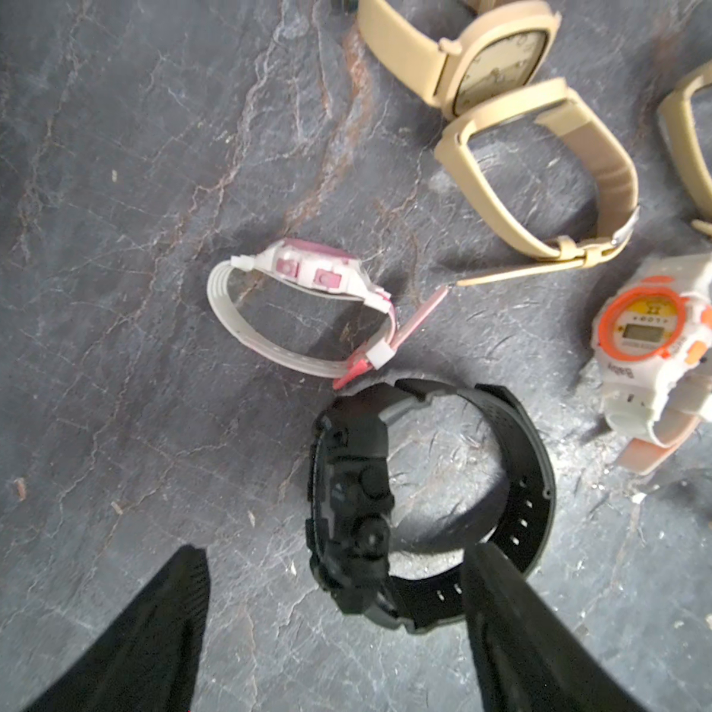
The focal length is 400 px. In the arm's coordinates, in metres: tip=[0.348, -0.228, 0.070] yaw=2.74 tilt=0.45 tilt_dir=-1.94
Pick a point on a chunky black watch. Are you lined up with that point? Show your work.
Chunky black watch: at (349, 488)
Going straight down, the gripper lands at: (329, 548)
Error right in the picture ≈ 0.005 m
Error up in the picture ≈ 0.015 m
Picture right, in the arm's axes = (cos(yaw), sin(yaw)) = (cos(2.74), sin(2.74)) = (-0.920, 0.391)
Picture up, in the arm's axes = (-sin(yaw), cos(yaw)) = (-0.391, -0.920)
Move = error right × picture right + error up × picture up = 0.005 × (-0.920, 0.391) + 0.015 × (-0.391, -0.920) = (-0.010, -0.012) m
New position = tip + move = (0.348, -0.228) + (-0.010, -0.012) = (0.338, -0.240) m
Length of the move = √((-0.010)² + (-0.012)²) = 0.016 m
Lined up (within 0.02 m)? 0.016 < 0.02, so yes
